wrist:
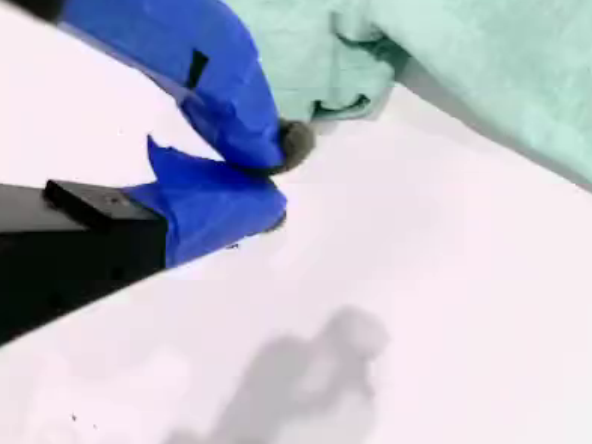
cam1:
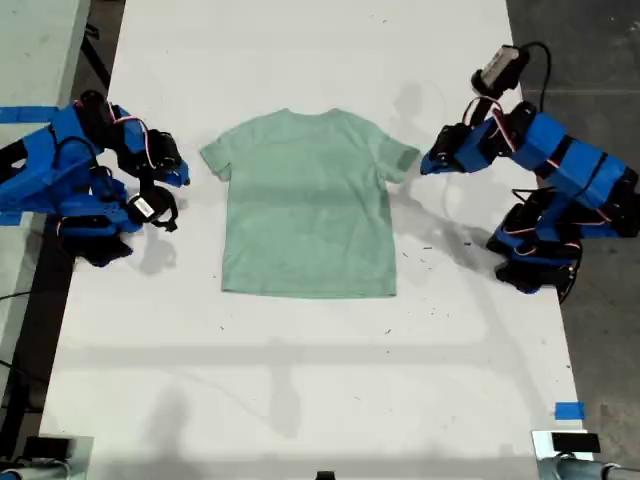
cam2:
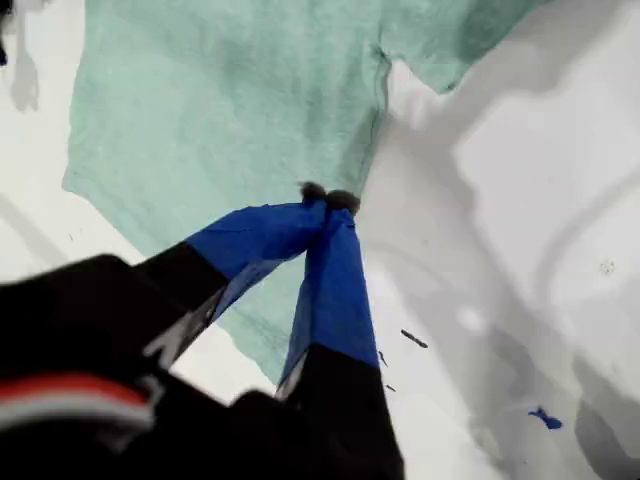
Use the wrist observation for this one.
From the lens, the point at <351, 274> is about 6.3 in away.
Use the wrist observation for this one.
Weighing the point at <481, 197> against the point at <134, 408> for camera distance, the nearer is the point at <481, 197>.
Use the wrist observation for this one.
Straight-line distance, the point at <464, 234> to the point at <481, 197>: 0.4 in.
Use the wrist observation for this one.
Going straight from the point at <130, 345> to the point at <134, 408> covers 0.8 in.
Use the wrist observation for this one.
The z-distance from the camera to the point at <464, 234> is 5.7 in.
